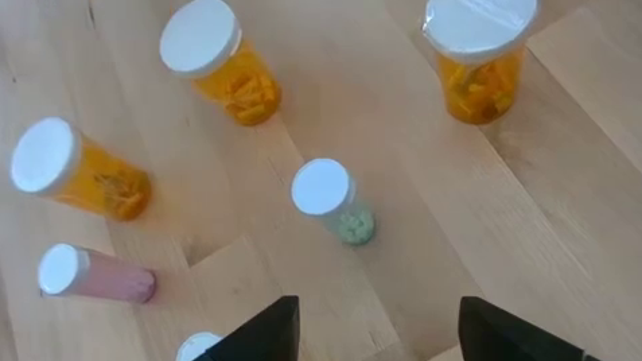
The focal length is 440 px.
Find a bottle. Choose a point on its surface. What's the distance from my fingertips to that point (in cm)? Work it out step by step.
Where the fingertips would meet: pixel (382, 312), depth ≈ 10.9 cm
Bottle: pixel (209, 53), depth ≈ 22.0 cm
Ahead = object depth − fingertip depth = 22.0 − 10.9 = 11.1 cm
Right of the fingertips ≈ -7.7 cm
Down from the fingertips ≈ -11.2 cm
Total distance = √(ahead² + right² + down²) = √(11.1² + (-7.7)² + (-11.2)²) = 17.5 cm
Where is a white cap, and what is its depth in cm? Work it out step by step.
Location: (474, 26)
Opposite edges: (424, 30), (528, 30)
Apparent size = 528 − 424 = 104 px
Physical size ≈ 4.2 cm
Distance from the camera = focal length × physical size / apparent size = 440 × 4.2 / 104 = 17.8 cm
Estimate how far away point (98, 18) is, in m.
0.354
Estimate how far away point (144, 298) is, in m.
0.270
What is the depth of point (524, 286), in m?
0.211
